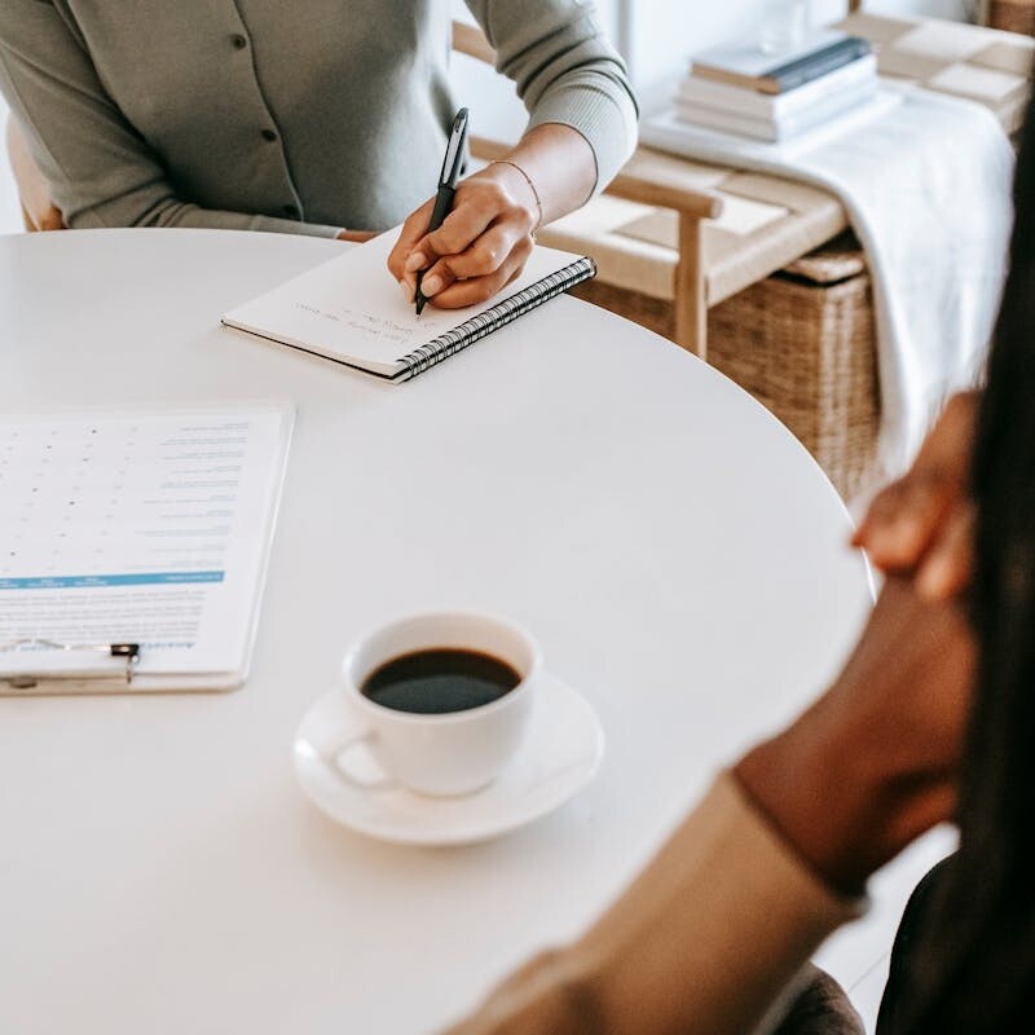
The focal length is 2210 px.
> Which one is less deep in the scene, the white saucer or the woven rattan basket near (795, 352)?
The white saucer
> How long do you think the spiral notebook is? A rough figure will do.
About 0.2 metres
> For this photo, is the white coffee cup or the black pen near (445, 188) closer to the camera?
The white coffee cup
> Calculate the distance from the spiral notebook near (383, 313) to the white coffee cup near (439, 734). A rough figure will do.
About 0.5 metres
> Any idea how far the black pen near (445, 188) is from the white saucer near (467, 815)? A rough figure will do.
About 0.5 metres
